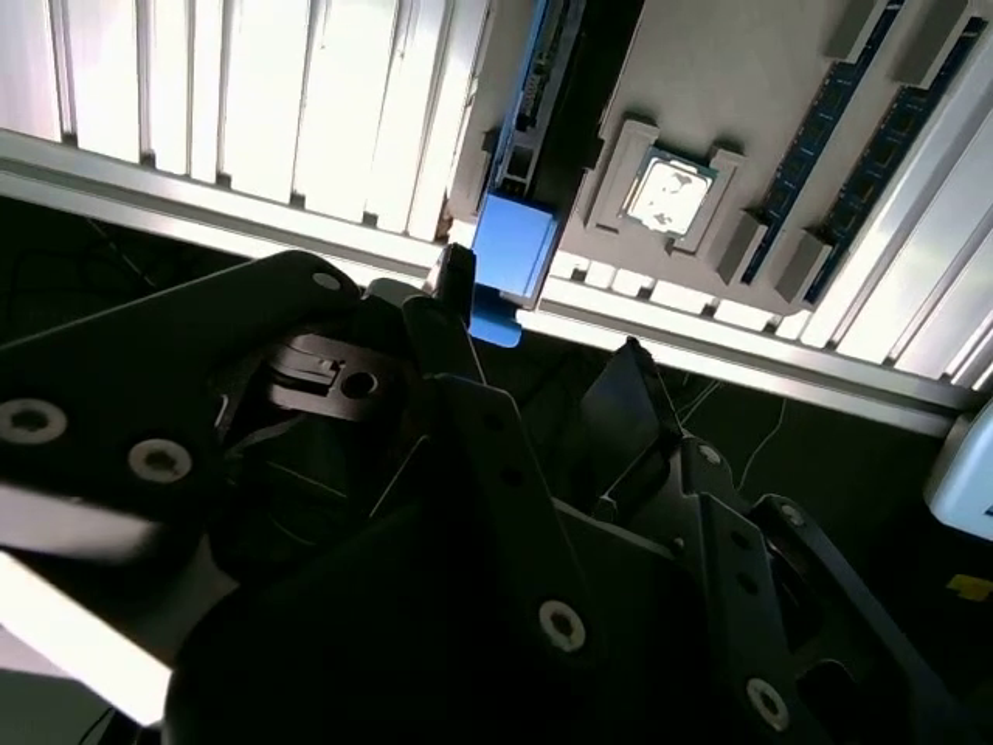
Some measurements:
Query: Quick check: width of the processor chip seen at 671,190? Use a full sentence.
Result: A gripper closing on the processor chip seen at 671,190 needs an opening of about 3.4 centimeters.
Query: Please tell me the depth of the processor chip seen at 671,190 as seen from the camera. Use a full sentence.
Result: The distance between the lens and the processor chip seen at 671,190 is 30.1 centimeters.
